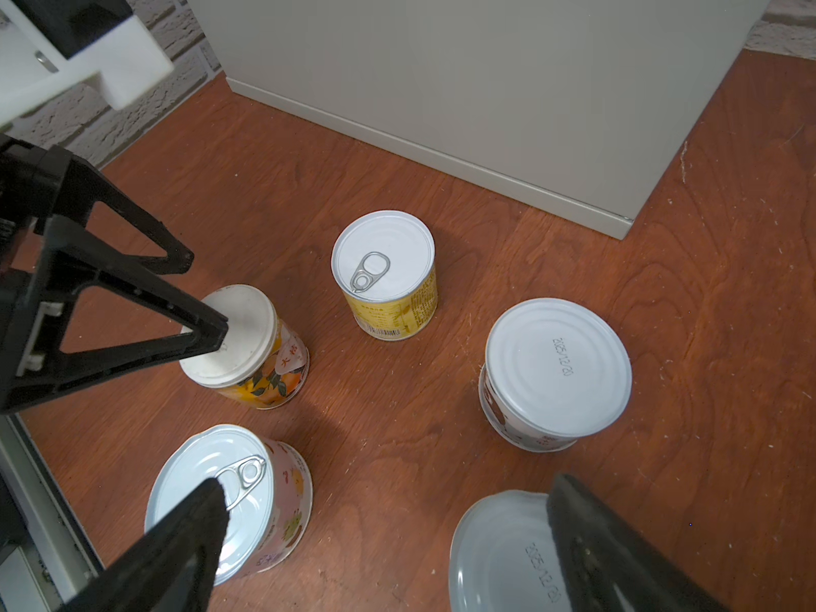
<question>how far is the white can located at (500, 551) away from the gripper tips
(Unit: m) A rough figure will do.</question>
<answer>0.10m.</answer>
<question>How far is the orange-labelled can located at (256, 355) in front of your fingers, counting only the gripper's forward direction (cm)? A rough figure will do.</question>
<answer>12cm.</answer>
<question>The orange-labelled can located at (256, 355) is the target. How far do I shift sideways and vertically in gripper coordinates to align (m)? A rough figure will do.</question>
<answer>Left by 0.08m and down by 0.04m.</answer>
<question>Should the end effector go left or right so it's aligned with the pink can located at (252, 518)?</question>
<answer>Left.</answer>
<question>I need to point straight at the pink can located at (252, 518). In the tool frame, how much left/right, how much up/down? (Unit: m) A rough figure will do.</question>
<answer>Left by 0.07m and down by 0.09m.</answer>
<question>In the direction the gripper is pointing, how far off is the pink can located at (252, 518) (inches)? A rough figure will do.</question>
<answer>2in.</answer>
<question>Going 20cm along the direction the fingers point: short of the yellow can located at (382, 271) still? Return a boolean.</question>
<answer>False</answer>
